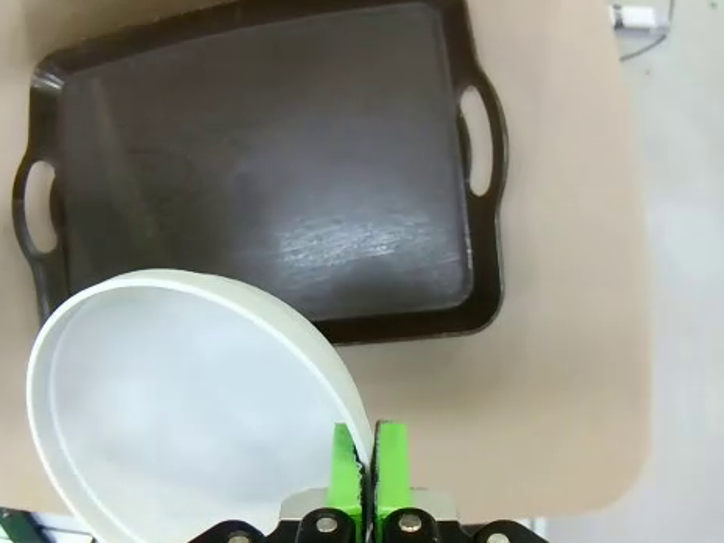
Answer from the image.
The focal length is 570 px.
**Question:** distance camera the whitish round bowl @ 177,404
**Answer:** Somewhere near 6.9in.

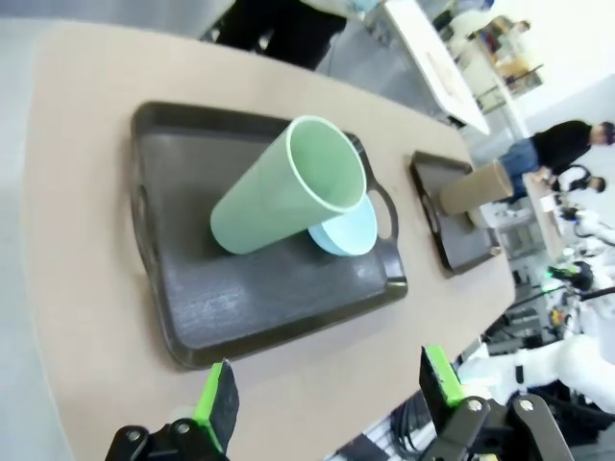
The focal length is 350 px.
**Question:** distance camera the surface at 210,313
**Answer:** Somewhere near 13.3in.

